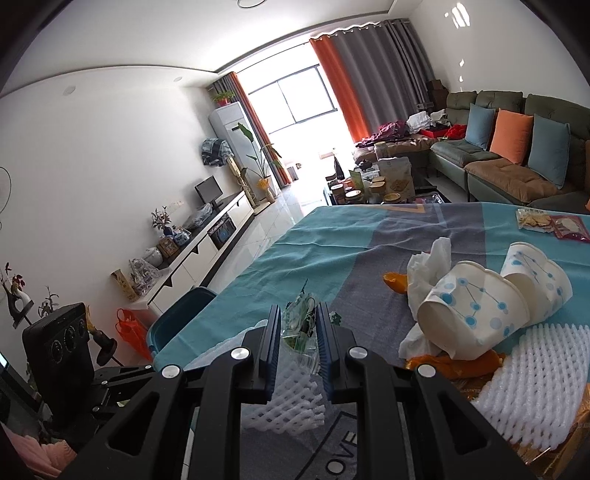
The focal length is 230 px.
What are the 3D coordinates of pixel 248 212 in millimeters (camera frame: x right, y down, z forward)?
(-655, -584, 3007)

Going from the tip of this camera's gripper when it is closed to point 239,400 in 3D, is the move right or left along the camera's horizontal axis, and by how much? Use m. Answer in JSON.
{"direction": "left", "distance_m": 0.021}

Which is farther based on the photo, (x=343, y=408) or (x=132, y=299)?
(x=132, y=299)

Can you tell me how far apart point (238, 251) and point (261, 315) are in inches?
88.02

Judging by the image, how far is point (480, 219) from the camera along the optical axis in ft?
0.807

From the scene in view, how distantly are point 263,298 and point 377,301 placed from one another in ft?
0.508

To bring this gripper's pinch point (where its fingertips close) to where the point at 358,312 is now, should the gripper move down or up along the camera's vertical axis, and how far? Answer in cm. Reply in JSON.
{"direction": "down", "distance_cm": 2.3}

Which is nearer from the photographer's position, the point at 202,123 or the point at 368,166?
the point at 368,166

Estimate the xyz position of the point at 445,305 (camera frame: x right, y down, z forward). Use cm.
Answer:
(9.9, 3.4, 12.5)

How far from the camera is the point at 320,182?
10.743 ft

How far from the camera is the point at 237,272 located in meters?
2.036

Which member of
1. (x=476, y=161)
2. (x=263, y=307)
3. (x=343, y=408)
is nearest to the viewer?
(x=343, y=408)

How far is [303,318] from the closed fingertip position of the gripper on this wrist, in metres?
0.006

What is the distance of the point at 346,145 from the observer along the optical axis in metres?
3.656

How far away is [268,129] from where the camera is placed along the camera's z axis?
374.5cm

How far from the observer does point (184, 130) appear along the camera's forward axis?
2.498 metres

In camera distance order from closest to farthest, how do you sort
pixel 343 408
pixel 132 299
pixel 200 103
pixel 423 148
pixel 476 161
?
pixel 343 408 → pixel 476 161 → pixel 132 299 → pixel 423 148 → pixel 200 103

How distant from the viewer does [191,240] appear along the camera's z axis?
199.8cm

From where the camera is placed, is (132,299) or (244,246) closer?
(132,299)

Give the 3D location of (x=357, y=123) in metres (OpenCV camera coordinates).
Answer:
(0.951, -2.073, 3.059)

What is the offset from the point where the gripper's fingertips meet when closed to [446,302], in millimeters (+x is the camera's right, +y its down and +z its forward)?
(106, -3, 5)

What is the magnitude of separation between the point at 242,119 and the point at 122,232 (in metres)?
2.544

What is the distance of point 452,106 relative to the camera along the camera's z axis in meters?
1.785

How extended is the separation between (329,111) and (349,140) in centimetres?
66.6

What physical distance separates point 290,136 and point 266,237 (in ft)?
8.269

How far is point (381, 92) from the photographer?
2.652 metres

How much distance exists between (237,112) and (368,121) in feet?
6.845
